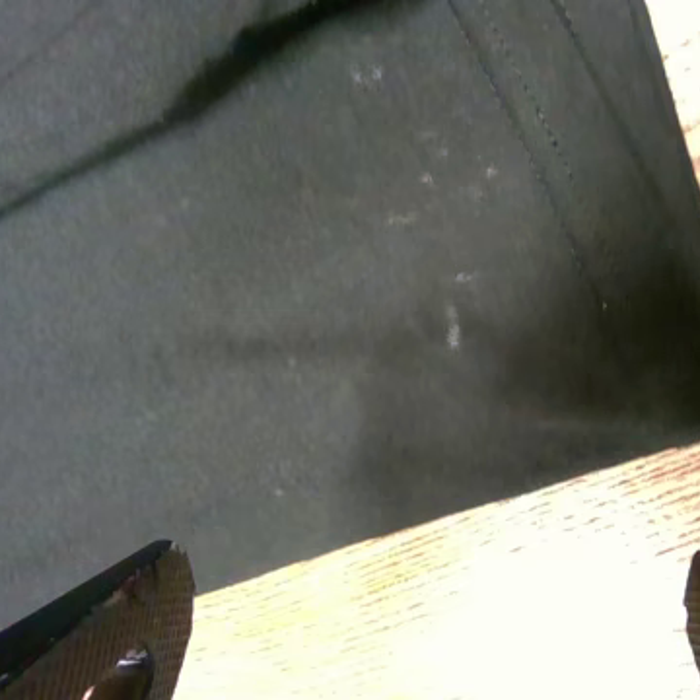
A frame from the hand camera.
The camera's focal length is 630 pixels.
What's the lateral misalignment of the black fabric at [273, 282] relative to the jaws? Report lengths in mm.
Left: 42 millimetres

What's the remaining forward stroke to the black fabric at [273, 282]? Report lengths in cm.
8 centimetres

